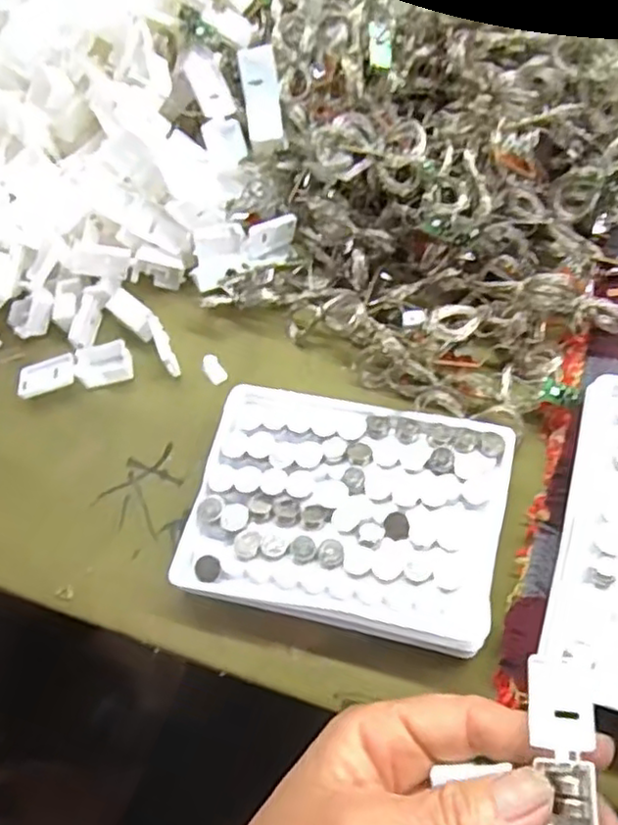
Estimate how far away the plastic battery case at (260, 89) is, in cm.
35.9
